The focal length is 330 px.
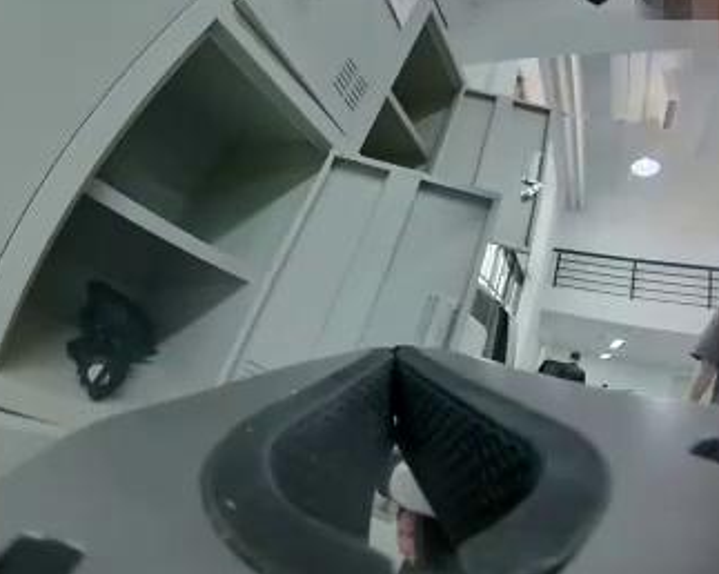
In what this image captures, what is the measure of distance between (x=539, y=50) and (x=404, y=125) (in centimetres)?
128.4

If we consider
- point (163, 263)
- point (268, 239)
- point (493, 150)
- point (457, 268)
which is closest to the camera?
point (457, 268)

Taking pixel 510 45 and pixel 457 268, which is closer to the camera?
pixel 457 268

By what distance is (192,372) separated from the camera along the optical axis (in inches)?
20.11

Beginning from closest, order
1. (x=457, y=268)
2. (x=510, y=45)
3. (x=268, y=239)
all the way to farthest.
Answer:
(x=457, y=268) → (x=268, y=239) → (x=510, y=45)

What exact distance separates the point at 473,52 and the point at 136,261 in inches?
71.04

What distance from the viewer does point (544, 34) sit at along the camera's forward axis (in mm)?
1162

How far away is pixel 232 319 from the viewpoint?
48.9 centimetres

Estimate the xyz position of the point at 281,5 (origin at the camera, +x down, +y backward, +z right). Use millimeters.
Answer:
(-337, -315, -107)

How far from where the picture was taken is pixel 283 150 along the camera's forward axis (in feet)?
1.74

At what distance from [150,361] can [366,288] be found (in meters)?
0.40

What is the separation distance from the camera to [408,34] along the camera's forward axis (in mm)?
528

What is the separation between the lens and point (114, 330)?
0.46 meters

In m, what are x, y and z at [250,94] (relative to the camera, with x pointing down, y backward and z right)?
(-0.253, -0.398, -0.155)

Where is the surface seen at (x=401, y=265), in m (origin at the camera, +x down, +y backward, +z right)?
(-0.026, -0.428, 0.053)

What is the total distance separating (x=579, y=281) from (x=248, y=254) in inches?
244.33

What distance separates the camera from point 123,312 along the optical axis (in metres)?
0.48

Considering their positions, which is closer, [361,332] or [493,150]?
[361,332]

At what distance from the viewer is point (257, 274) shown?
1.605 feet

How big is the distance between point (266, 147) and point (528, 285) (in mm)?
5213

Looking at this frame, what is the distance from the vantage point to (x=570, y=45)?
115.0cm

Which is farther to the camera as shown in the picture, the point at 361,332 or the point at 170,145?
the point at 170,145

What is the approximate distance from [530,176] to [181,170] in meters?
0.80
